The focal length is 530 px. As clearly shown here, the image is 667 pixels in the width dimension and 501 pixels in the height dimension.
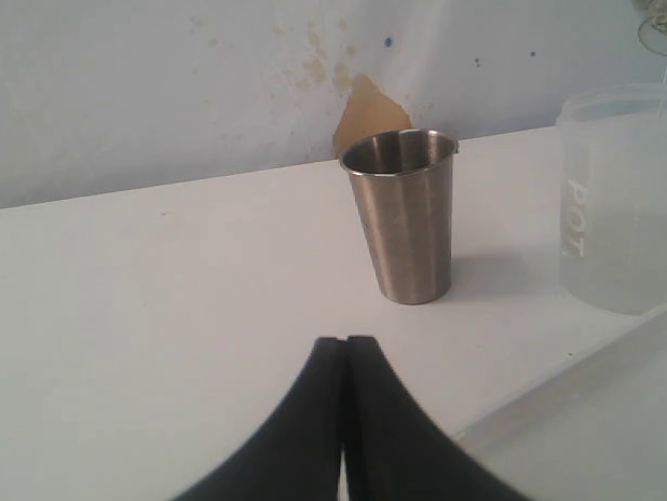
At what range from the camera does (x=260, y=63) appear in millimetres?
721

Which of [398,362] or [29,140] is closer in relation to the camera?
[398,362]

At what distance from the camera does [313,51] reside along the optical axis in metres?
0.710

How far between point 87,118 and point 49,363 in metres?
0.433

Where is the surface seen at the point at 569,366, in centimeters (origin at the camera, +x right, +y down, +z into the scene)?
(15.8, 7.8, 36.3)

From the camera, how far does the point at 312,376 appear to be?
96 millimetres

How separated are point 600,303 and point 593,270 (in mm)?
32

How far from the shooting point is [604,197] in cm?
34.9

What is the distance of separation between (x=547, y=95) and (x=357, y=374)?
2.417ft

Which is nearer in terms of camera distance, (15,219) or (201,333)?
(201,333)

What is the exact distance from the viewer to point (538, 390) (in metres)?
0.352

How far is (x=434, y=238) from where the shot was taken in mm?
409

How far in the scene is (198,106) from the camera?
0.755 metres

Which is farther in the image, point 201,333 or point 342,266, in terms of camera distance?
point 342,266

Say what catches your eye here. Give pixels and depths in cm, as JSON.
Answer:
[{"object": "frosted cup", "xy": [622, 205], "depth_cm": 34.6}, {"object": "steel tumbler", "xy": [403, 221], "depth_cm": 39.2}]

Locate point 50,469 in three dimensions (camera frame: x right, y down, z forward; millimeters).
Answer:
(-187, 144, 363)

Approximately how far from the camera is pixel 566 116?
368mm

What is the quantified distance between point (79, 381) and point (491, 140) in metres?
0.564
